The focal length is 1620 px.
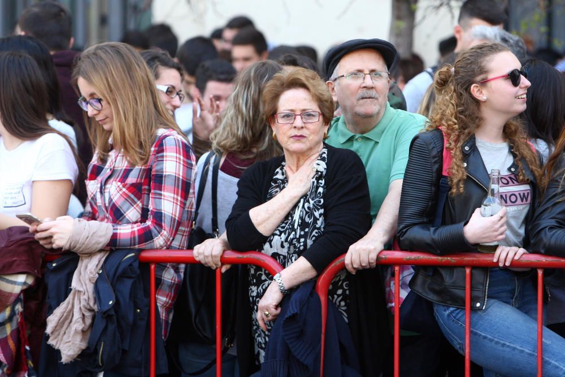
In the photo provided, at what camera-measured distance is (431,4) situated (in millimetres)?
20656

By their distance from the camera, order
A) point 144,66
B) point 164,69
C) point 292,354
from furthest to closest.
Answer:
point 164,69 → point 144,66 → point 292,354

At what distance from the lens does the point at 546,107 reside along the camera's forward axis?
855cm

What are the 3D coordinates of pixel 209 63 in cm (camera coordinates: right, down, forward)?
(-57, -97, 1254)

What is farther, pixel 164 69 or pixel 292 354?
pixel 164 69

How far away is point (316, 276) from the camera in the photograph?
7434 mm

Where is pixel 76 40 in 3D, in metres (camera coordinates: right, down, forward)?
(-3.37, -2.41, 26.44)

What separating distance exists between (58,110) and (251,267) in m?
2.24

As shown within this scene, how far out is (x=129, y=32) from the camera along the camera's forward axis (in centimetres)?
1819

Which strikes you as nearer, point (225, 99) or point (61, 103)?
point (61, 103)

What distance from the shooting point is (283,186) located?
311 inches

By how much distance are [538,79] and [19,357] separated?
10.1ft

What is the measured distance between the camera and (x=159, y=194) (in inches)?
320

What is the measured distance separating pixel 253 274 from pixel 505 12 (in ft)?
25.4

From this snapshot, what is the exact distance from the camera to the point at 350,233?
745 cm

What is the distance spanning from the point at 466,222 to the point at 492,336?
0.52 m

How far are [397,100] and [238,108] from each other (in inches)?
80.6

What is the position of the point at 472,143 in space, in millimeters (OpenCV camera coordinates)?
(877, -209, 7453)

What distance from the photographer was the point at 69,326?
25.9ft

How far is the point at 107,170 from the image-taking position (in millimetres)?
8422

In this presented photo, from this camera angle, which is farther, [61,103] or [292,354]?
[61,103]

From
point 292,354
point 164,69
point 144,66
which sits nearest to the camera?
point 292,354

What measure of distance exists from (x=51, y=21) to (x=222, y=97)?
1537mm
